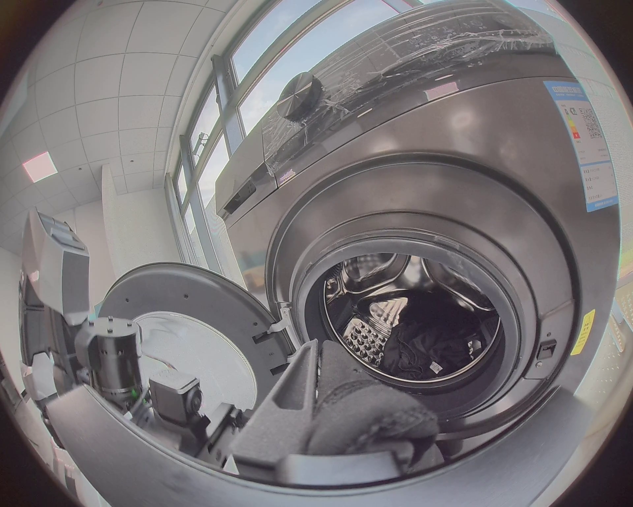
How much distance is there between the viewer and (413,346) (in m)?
0.312

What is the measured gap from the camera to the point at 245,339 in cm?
26.9

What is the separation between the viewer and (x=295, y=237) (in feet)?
0.778

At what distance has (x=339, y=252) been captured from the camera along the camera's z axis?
0.201 metres

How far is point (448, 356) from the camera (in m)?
0.262

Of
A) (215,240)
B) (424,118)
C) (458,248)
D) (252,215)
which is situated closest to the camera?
(424,118)

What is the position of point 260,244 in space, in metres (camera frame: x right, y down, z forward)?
(-0.099, -0.016, 0.291)

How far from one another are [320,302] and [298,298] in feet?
0.166

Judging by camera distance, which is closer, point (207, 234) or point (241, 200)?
point (241, 200)

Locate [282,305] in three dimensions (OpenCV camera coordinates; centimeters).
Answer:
(-6.5, 9.8, 31.1)

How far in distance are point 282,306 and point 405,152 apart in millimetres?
300

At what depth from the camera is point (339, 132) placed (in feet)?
0.481

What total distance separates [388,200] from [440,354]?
0.341 meters

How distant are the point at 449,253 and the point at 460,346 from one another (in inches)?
11.50

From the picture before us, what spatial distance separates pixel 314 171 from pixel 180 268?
27.4cm

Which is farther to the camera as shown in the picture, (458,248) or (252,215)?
(252,215)

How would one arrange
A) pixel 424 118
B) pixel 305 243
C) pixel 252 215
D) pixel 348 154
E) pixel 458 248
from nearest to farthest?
pixel 424 118 → pixel 458 248 → pixel 348 154 → pixel 305 243 → pixel 252 215

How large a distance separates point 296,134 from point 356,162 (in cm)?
8.1

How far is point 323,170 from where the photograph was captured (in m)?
0.175

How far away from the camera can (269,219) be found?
0.255 metres

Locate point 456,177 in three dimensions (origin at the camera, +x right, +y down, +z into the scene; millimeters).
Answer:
(112, -61, 107)

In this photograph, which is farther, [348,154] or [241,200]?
[241,200]

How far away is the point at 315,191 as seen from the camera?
192 millimetres
